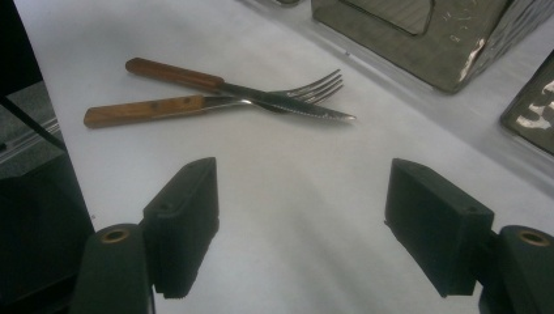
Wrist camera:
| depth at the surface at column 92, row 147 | 0.217 m |
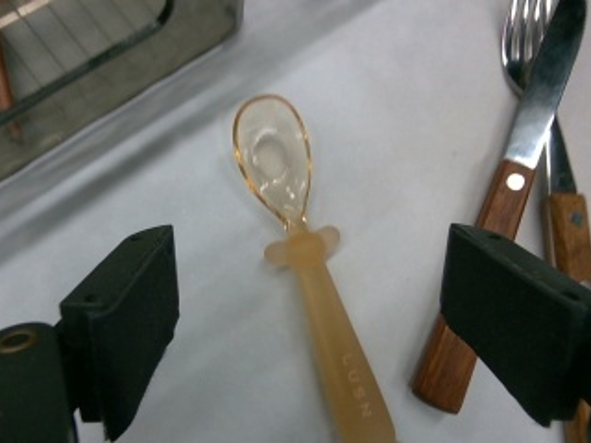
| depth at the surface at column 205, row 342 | 0.138 m |
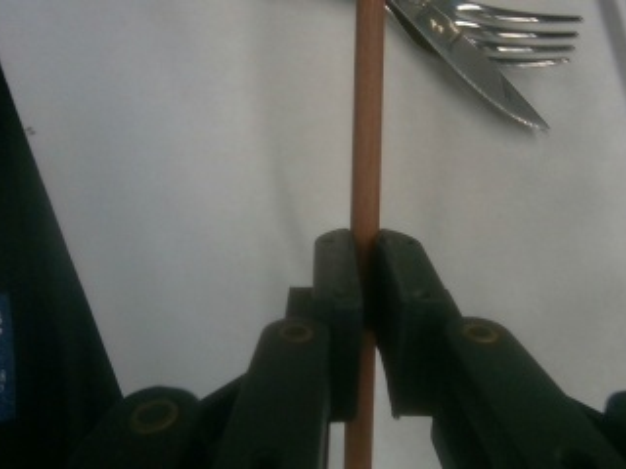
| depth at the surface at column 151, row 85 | 0.152 m |
